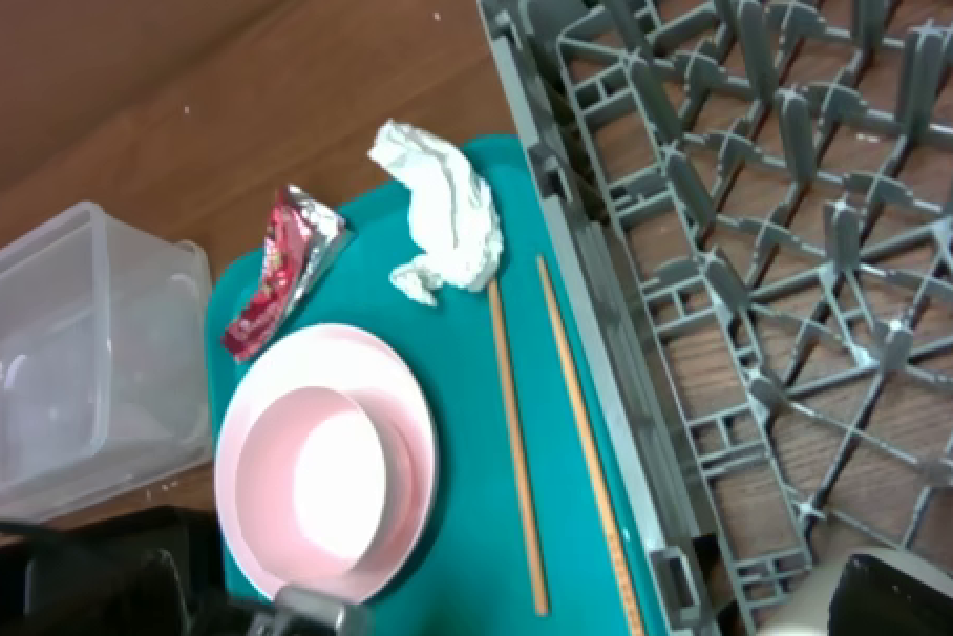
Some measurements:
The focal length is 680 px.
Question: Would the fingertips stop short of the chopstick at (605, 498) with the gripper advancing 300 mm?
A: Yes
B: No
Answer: B

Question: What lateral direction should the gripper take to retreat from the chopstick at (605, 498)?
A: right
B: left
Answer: B

